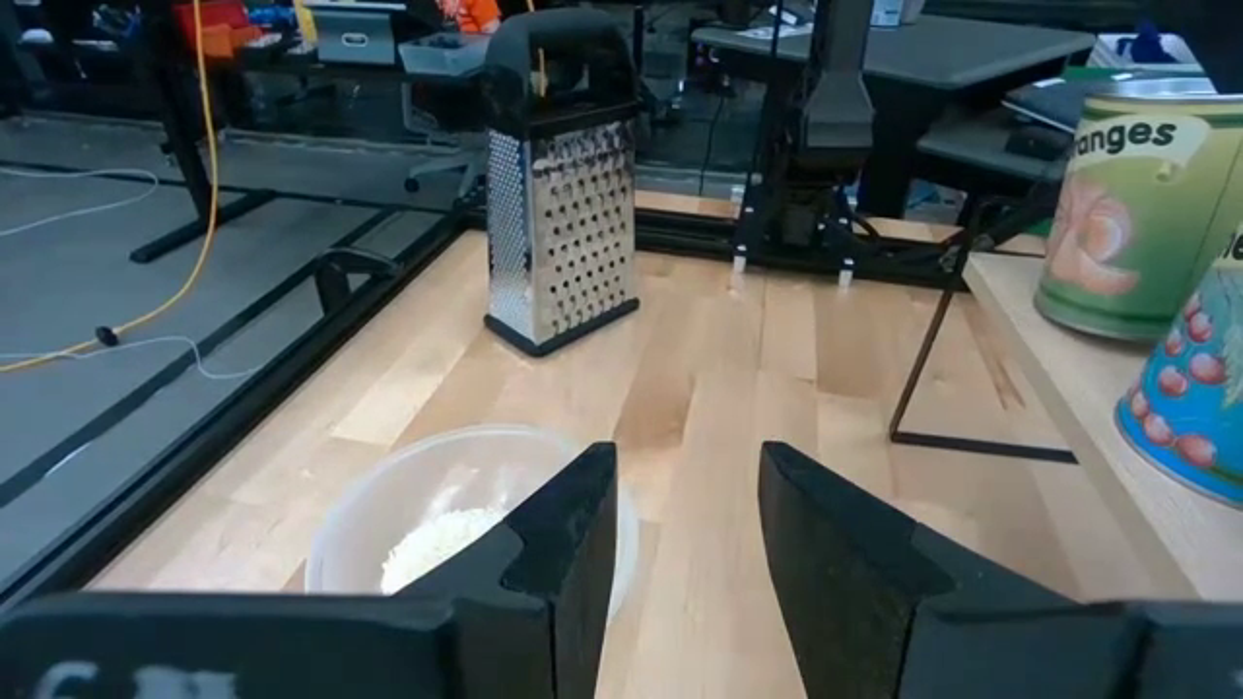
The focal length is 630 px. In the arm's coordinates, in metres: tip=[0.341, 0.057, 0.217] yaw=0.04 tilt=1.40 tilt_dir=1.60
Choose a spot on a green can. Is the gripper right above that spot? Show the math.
Green can: at (1129, 195)
Where the gripper would land: below the image
Offset right in the image: about 0.195 m
Offset up in the image: about 0.168 m
Image right, in the arm's axes = (cos(yaw), sin(yaw)) = (cos(0.04), sin(0.04)) = (0.999, 0.040)
Image up, in the arm's axes = (-sin(yaw), cos(yaw)) = (-0.040, 0.999)
Move = offset right * image right + offset up * image up = 0.195 * (0.999, 0.040) + 0.168 * (-0.040, 0.999) = (0.188, 0.176) m
New position = tip + move = (0.341, 0.057) + (0.188, 0.176) = (0.529, 0.233) m
Distance to move = sqrt(0.188^2 + 0.176^2) = 0.258 m
Lined up (within 0.02 m)? 0.258 >= 0.02, so no
